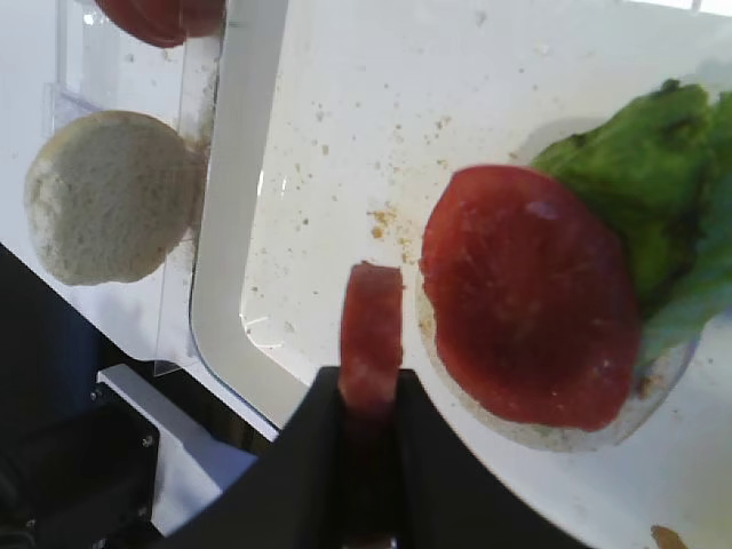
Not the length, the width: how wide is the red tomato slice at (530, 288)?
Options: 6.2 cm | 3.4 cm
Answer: 6.2 cm
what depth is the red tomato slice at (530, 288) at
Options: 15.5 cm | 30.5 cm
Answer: 15.5 cm
